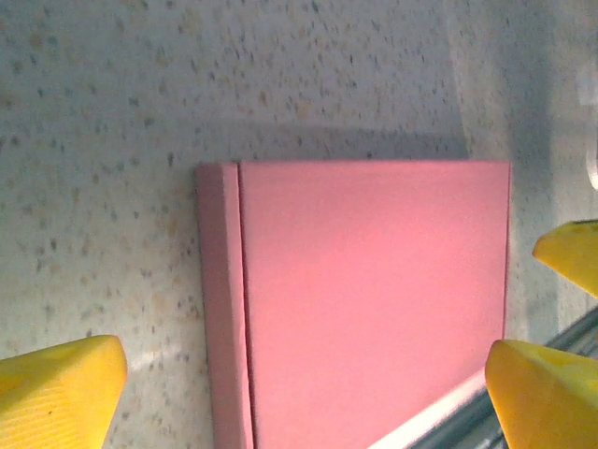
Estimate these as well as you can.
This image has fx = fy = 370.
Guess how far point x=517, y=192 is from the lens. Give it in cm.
It's 30.3 centimeters away.
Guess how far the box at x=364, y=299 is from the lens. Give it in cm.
It's 15.7 centimeters away.
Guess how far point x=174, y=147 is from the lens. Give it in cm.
It's 13.1 centimeters away.
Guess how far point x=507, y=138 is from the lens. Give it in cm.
It's 28.5 centimeters away.
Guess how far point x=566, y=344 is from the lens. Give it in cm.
It's 41.5 centimeters away.
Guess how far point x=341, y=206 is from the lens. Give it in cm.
It's 14.4 centimeters away.
